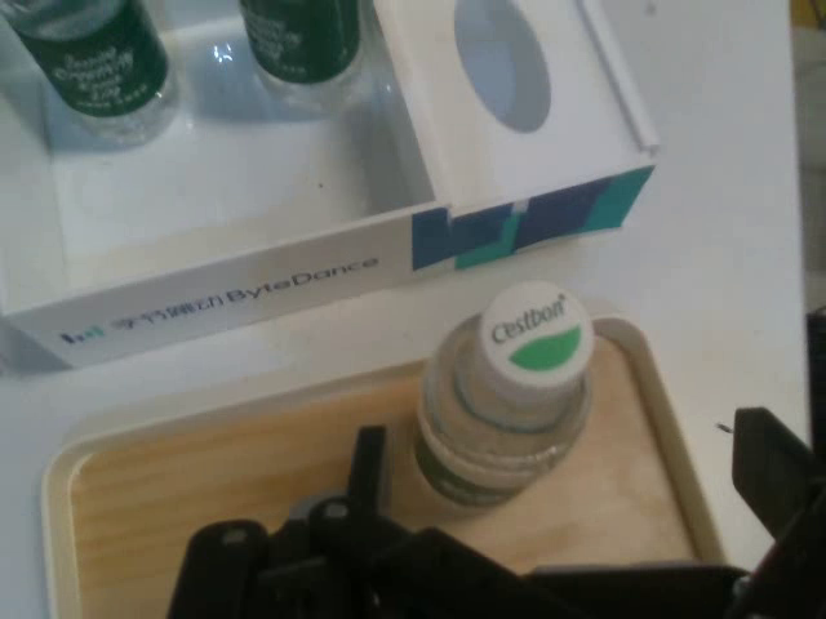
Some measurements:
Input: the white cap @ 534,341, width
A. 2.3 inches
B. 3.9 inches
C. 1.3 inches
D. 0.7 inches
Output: C.
